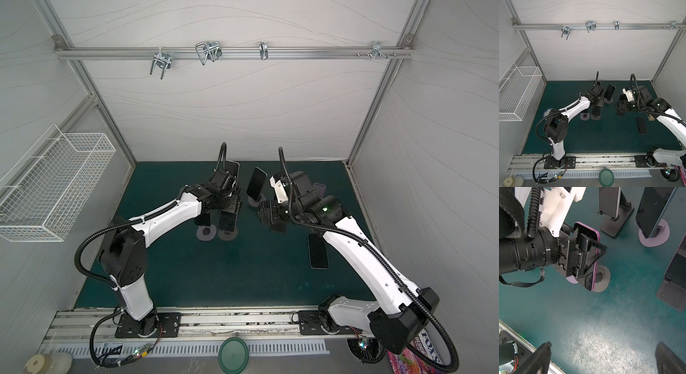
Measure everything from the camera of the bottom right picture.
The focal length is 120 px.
What's the along-axis gap between the gripper tips and the silver-edged phone at [609, 193] in meters? Leave out the unit.
=> 0.320
how much further does the gripper need to advance to be level with the blue-edged phone at [656, 201]
(Unit: meters) Leave out the unit.
=> 0.222
In the camera on the hand, the silver-edged phone at [609, 193] is how much up or down from the gripper center line in meters? Leave out the unit. Use signs: + is down.
=> -0.129
What's the sideways correction so the jaws line up with the blue-edged phone at [656, 201] in meters? Leave out the unit. Use signs: + is right.
=> 0.111
